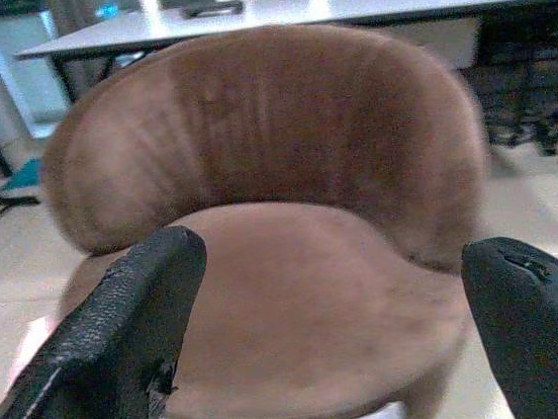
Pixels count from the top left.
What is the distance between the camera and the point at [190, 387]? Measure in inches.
23.1 in
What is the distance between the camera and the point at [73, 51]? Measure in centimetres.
109.3 cm
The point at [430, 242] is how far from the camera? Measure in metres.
0.690 m
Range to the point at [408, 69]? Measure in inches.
29.5 in
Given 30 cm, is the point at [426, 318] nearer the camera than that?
no
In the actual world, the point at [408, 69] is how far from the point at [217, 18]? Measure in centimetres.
68.2 cm
